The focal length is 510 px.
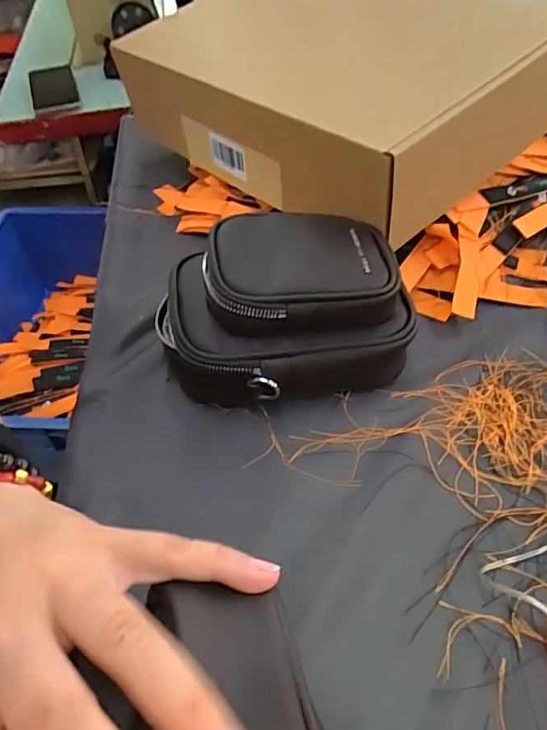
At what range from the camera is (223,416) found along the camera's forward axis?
0.377 m

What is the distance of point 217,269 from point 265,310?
4.5 centimetres

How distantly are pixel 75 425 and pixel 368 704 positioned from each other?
0.265 metres

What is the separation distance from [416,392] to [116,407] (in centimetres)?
22.5

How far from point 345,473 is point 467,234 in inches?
10.13

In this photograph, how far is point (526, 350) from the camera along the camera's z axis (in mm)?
413

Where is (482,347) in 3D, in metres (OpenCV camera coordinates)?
(0.167, -0.012, 0.413)

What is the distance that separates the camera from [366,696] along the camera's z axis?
0.241 meters

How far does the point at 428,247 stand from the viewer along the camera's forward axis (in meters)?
0.464

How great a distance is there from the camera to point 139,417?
37.9 centimetres

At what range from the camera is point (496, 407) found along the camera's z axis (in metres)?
0.375

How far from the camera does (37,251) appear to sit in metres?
0.922

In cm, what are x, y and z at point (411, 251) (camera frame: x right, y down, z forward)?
(12.1, -9.7, 46.3)

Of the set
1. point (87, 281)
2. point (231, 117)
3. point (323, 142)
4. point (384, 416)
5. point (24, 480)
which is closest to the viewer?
point (24, 480)

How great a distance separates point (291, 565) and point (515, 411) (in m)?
0.202

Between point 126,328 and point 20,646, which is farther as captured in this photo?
point 126,328

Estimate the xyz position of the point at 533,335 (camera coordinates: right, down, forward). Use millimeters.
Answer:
(214, -22, 428)

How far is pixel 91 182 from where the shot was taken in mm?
1638

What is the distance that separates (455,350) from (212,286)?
0.654 feet

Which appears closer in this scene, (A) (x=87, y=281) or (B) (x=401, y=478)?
(B) (x=401, y=478)

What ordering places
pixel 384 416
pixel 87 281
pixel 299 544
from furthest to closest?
pixel 87 281 → pixel 384 416 → pixel 299 544

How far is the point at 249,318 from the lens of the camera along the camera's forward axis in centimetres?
34.5

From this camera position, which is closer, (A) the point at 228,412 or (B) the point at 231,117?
(A) the point at 228,412
